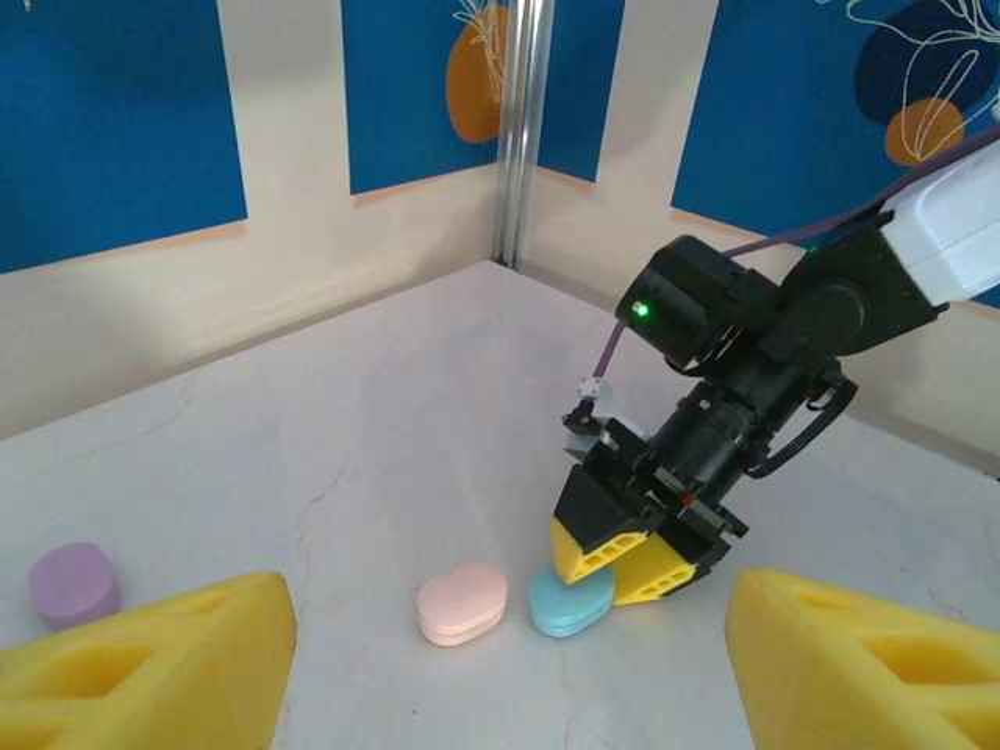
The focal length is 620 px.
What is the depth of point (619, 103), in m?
0.747
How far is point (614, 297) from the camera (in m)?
0.856
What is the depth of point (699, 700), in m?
0.361
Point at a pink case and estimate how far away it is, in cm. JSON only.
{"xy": [461, 603], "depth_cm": 37.5}
